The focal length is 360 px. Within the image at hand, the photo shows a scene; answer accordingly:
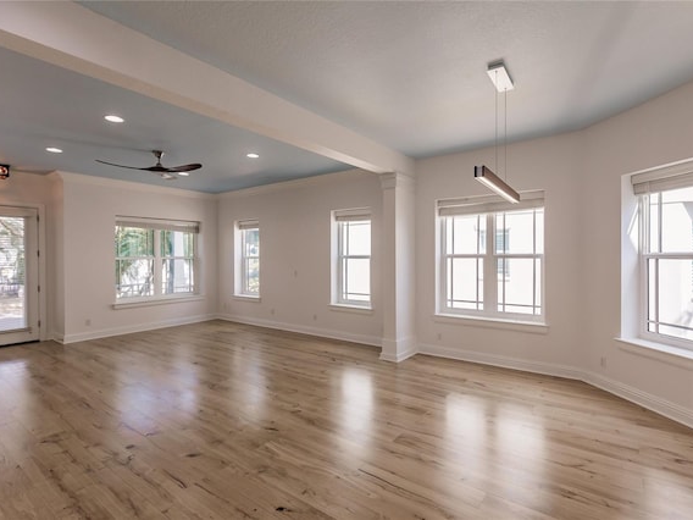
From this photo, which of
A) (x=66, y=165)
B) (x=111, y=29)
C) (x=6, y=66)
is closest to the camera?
(x=111, y=29)

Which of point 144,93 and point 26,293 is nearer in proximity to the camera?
point 144,93

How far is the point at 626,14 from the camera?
2065 millimetres

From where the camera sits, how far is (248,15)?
2.15m

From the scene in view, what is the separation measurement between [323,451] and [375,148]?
334 centimetres

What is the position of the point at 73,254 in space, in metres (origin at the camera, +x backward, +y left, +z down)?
(-6.18, 4.52, -0.09)

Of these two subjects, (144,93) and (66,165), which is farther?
(66,165)

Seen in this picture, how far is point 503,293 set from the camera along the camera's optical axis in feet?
15.6

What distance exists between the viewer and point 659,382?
3207 mm

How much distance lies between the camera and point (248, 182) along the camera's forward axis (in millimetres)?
6906

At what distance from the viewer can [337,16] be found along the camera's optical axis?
2.14 metres

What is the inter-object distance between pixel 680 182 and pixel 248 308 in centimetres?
696

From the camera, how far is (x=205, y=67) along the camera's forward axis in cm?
267

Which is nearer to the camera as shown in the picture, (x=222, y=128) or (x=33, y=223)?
(x=222, y=128)

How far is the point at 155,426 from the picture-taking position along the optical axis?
10.2 feet

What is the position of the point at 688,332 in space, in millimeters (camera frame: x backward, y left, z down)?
(-3179, -3068, 651)

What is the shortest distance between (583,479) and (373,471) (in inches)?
52.1

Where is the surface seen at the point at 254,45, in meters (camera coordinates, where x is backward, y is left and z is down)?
(-2.45, 0.61, -1.43)

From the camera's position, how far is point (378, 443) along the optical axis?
9.03 feet

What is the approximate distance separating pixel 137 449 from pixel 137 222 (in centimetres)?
536

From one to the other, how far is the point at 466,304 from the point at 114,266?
610cm

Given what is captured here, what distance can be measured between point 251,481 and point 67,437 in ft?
5.55

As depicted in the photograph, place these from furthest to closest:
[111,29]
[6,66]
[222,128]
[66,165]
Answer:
[66,165], [222,128], [6,66], [111,29]
